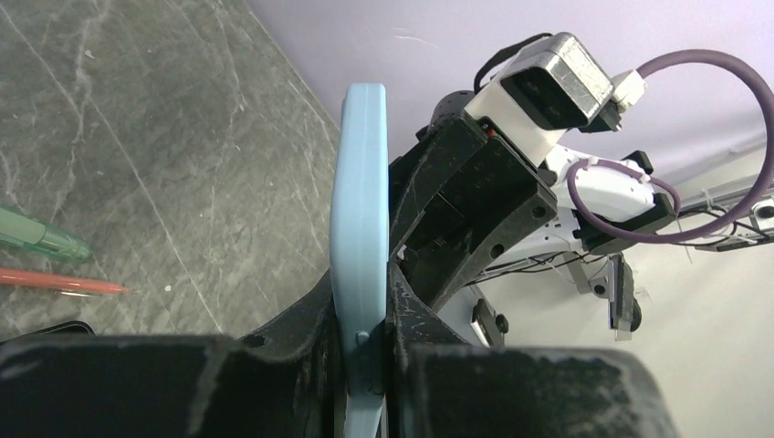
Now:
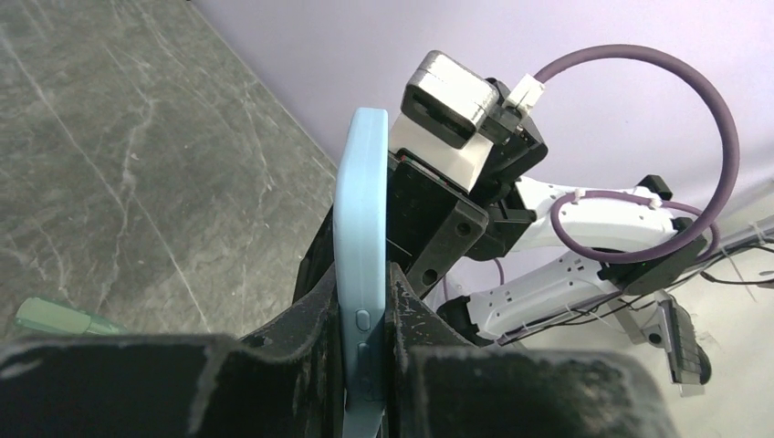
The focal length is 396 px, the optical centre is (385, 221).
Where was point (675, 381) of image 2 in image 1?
[613, 327]
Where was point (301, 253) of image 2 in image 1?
[273, 180]
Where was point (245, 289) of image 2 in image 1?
[213, 212]
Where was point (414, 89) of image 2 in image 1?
moved
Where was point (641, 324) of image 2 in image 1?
[589, 276]
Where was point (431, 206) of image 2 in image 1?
moved
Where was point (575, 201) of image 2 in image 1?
moved
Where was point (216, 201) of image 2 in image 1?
[184, 115]
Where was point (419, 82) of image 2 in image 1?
moved
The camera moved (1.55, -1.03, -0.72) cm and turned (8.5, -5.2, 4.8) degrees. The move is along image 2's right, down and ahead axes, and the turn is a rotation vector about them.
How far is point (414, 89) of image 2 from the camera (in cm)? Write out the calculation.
Same point in image 1: it moved, so can't triangulate
Estimated depth ≈ 19.1 cm
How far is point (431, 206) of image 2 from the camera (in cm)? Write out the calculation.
Same point in image 1: it moved, so can't triangulate
Estimated depth ≈ 22.4 cm
